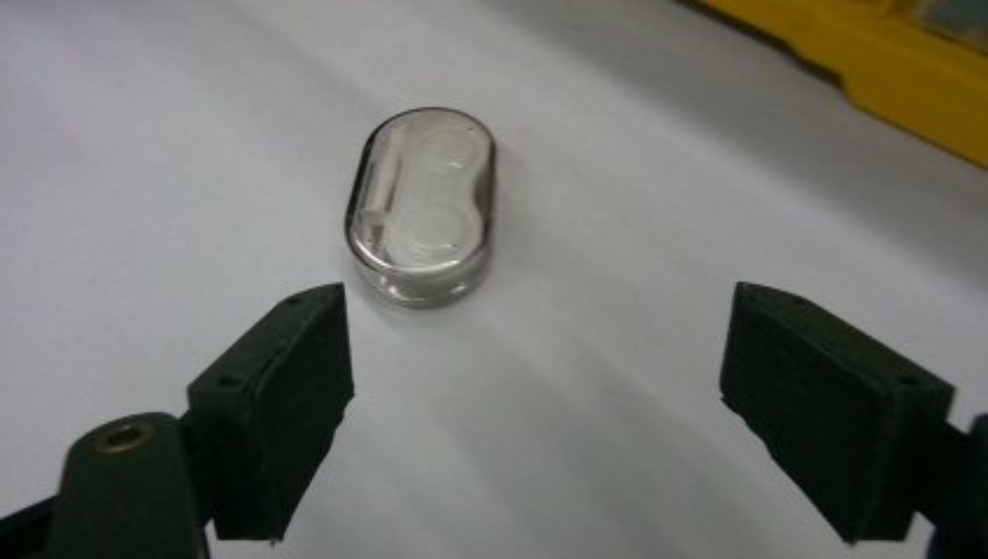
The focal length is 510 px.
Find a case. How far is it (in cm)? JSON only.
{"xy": [422, 208], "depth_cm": 13.9}
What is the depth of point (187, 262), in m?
0.149
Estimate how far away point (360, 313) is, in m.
0.140
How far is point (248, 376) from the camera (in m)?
0.063
